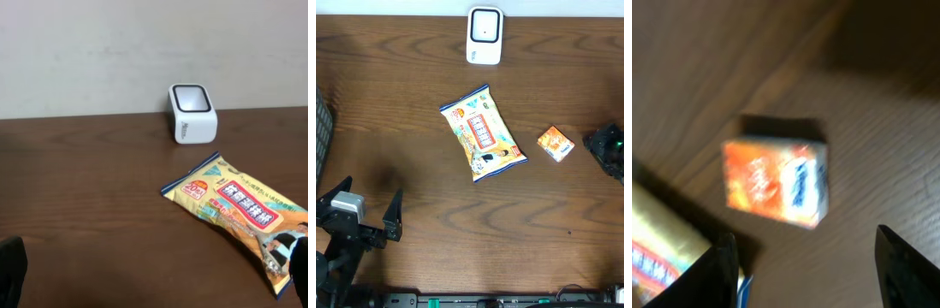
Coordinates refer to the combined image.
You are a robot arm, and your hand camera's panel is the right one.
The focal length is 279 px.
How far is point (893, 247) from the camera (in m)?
0.08
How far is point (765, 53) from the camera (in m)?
0.19
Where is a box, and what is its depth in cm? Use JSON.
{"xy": [776, 181], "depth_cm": 17.4}
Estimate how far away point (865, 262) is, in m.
0.19
